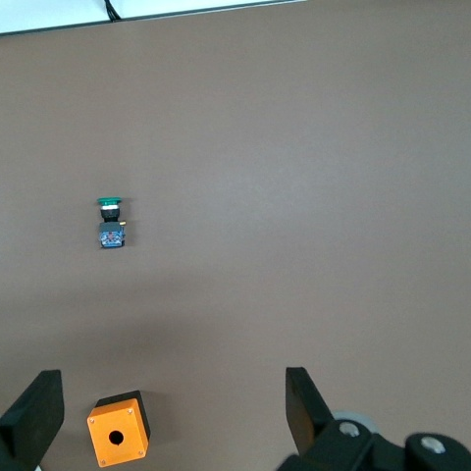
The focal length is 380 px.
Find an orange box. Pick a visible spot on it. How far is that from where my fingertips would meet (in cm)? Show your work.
Where the fingertips would meet: pixel (174, 375), depth ≈ 16.4 cm
Orange box: pixel (117, 428), depth ≈ 56.4 cm
Forward = object depth - fingertip depth = 56.4 - 16.4 = 40.0 cm
Right of the fingertips ≈ -11.2 cm
Down from the fingertips ≈ 22.6 cm
Straight-line distance = sqrt(forward^2 + right^2 + down^2) = sqrt(40.0^2 + (-11.2)^2 + 22.6^2) = 47.3 cm
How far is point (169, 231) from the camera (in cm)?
61.8
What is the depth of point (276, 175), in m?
0.613
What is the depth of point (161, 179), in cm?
61.6
